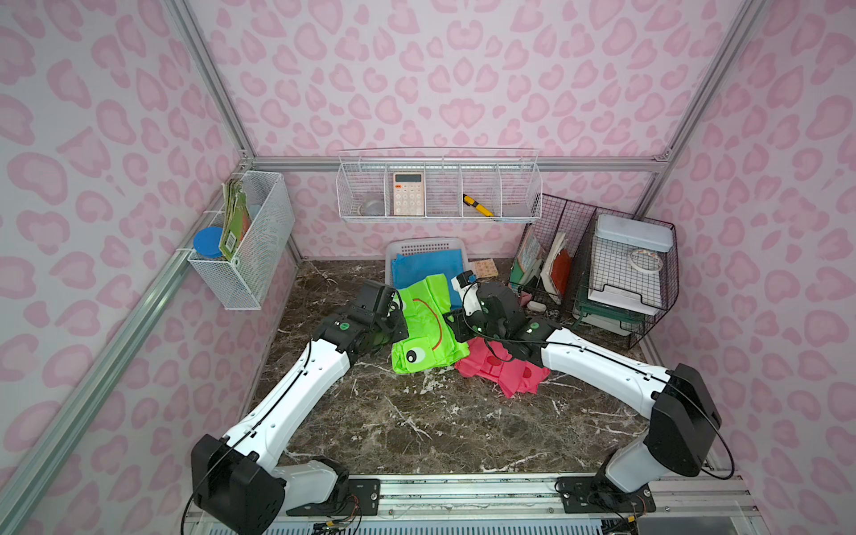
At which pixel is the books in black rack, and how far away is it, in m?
(556, 273), 1.076 m
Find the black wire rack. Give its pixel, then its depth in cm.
(612, 275), 89.8 cm
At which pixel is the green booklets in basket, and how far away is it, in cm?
(238, 216), 74.3 cm
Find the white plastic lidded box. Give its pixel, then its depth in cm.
(621, 270), 90.7 cm
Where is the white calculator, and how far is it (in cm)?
(408, 197), 95.9 cm
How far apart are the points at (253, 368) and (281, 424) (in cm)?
68.7
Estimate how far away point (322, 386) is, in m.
0.497
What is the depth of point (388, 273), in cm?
105.3
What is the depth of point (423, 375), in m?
0.941
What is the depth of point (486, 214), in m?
0.976
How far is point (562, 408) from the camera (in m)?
0.879
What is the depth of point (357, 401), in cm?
89.4
